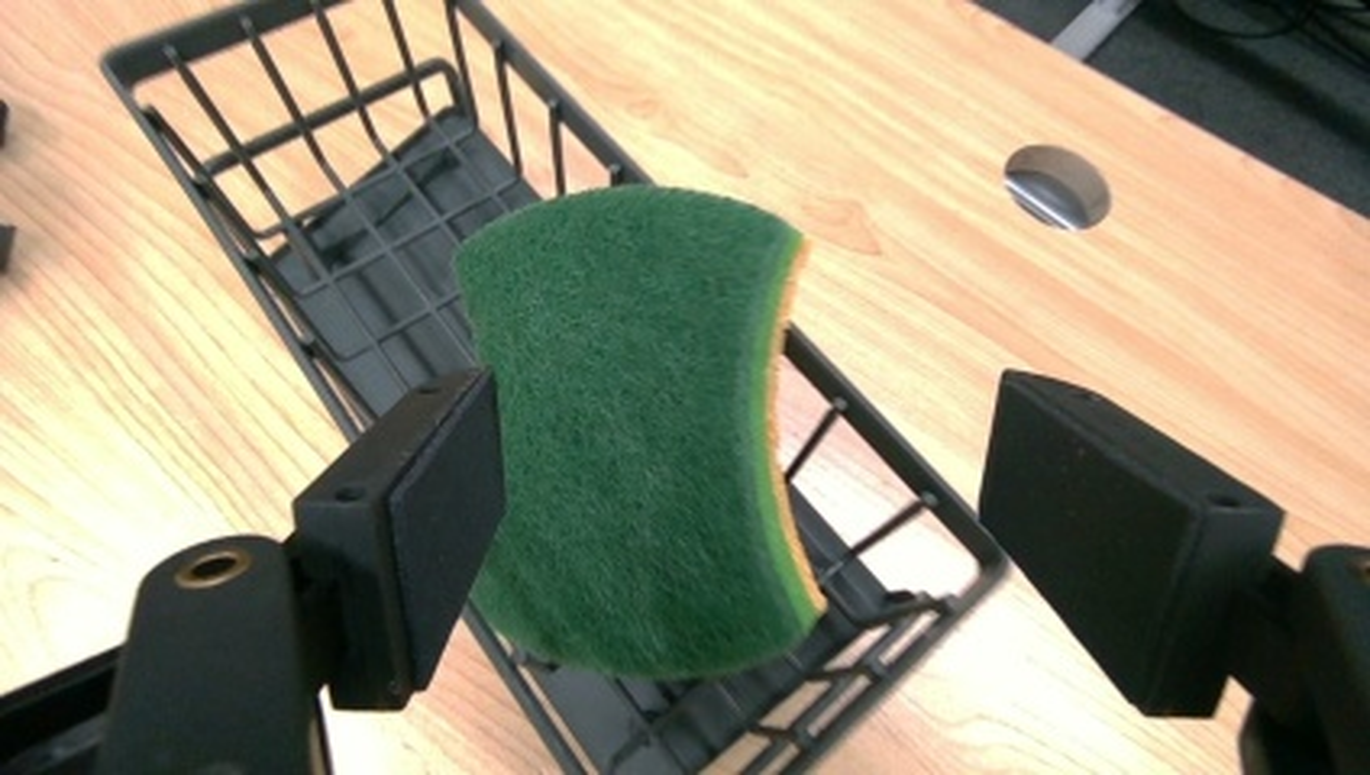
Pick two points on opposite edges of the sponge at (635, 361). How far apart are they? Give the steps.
Physical size ≈ 9.8 cm
Edge pixels: (627, 187), (651, 674)
Size in the image = √((651 − 627)² + (674 − 187)²) = 488 px
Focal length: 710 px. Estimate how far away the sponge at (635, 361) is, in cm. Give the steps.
Depth = focal length × physical size / size in the image = 710 × 9.8 / 488 = 14.3 cm
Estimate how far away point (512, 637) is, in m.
0.152
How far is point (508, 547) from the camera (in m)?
0.151
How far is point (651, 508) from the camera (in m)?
0.140
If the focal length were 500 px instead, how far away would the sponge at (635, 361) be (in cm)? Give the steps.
Depth = focal length × physical size / size in the image = 500 × 9.8 / 488 = 10.0 cm
